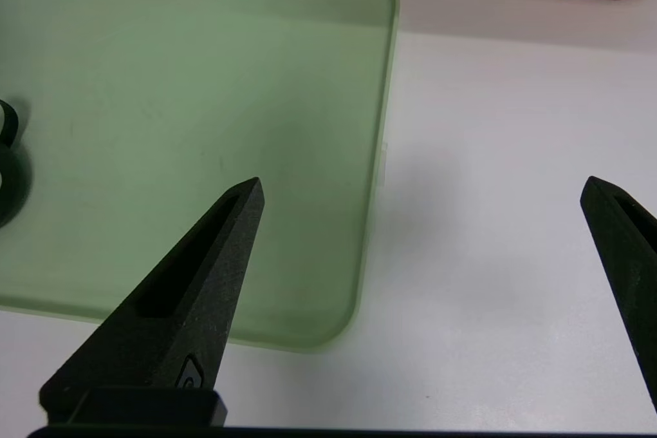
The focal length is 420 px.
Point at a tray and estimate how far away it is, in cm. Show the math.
Location: (191, 82)
Opposite edges: (29, 161), (376, 161)
Size in the image = 376 - 29 = 347 px
Real size: about 24.4 cm
Distance = focal length * real size / size in the image = 420 * 24.4 / 347 = 29.5 cm
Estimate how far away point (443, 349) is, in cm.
25.9
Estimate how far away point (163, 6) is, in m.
0.312
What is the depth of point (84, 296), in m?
0.272
